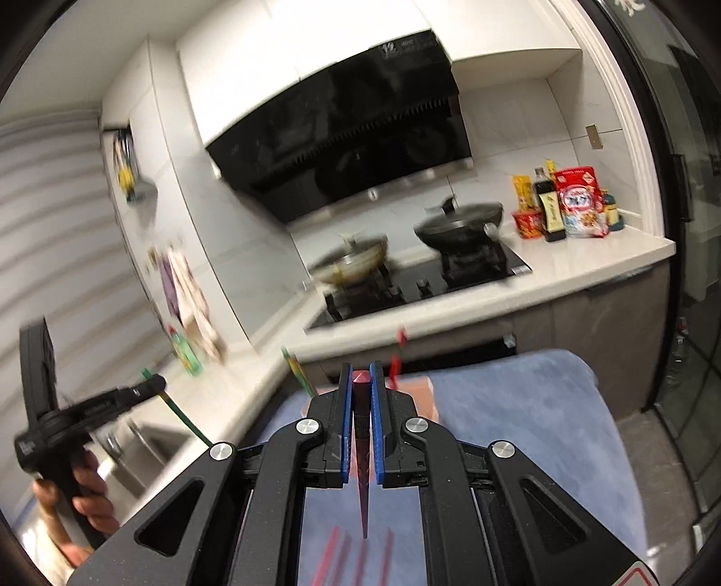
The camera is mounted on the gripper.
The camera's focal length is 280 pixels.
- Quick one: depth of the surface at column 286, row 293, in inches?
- Close to 46.9in.
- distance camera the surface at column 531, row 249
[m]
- The depth is 0.845m.
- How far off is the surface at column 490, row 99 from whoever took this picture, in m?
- It's roughly 0.870m from the lens.
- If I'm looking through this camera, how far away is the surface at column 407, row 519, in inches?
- The surface at column 407, row 519 sits about 11.7in away.
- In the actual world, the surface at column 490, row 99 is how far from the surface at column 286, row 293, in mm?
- They're about 1254mm apart.
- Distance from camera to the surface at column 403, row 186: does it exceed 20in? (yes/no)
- yes
